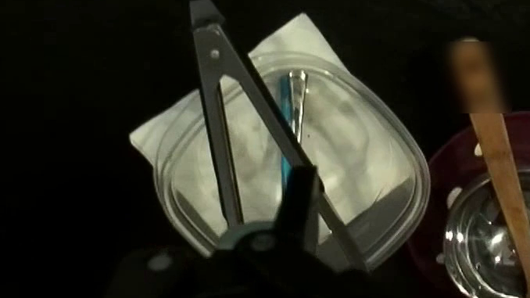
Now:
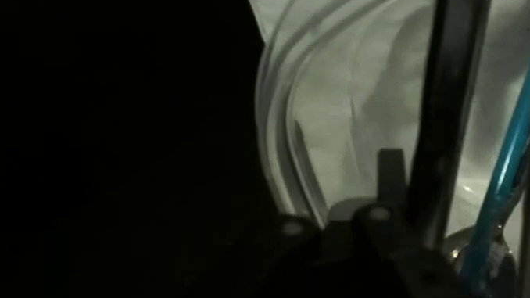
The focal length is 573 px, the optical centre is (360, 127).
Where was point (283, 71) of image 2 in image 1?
[164, 177]
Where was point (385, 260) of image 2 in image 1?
on the gripper
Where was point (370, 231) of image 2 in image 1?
on the gripper
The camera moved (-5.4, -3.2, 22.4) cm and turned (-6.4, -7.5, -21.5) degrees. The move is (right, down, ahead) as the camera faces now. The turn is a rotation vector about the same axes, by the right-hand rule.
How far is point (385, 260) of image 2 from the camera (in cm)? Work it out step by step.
Match in image 1: it moves with the camera, so can't triangulate
Estimated depth ~ 10.2 cm
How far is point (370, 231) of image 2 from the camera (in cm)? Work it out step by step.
Match in image 1: it moves with the camera, so can't triangulate
Estimated depth ~ 11.9 cm
